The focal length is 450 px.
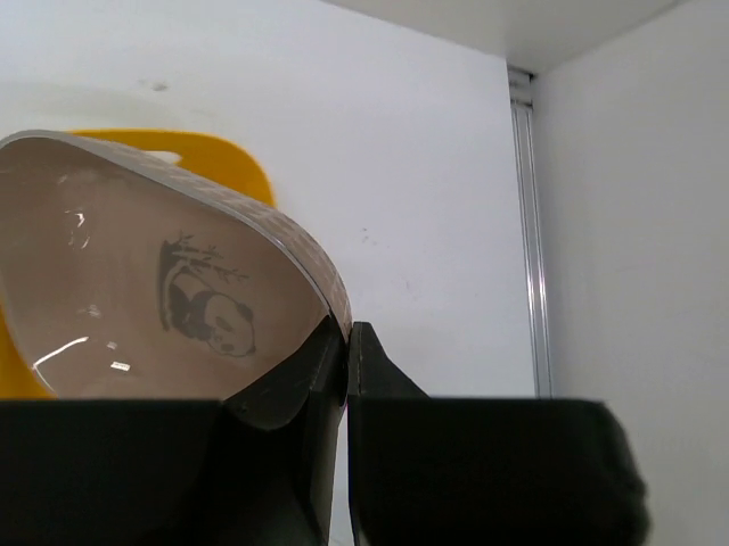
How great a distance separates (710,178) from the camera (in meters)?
0.577

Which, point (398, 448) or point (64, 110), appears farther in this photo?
point (64, 110)

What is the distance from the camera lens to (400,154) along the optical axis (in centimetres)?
59.4

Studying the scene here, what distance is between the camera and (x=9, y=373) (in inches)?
11.97

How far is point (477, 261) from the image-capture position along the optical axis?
0.657m

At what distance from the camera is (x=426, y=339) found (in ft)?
1.955

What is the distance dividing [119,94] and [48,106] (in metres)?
0.059

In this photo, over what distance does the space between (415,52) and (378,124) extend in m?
0.134

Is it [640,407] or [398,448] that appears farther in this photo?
[640,407]

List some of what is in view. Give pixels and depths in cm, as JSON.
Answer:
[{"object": "bin", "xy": [222, 159], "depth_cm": 37.7}]

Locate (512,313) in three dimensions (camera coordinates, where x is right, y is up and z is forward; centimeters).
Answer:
(22.7, -5.6, 68.8)

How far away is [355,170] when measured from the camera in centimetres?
55.5

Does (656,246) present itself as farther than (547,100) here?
No

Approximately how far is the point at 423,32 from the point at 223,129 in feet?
1.117

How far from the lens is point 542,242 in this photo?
2.544ft

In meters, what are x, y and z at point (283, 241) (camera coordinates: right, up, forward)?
(-0.025, 0.011, 0.139)

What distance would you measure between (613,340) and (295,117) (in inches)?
22.65

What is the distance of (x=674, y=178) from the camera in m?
0.612
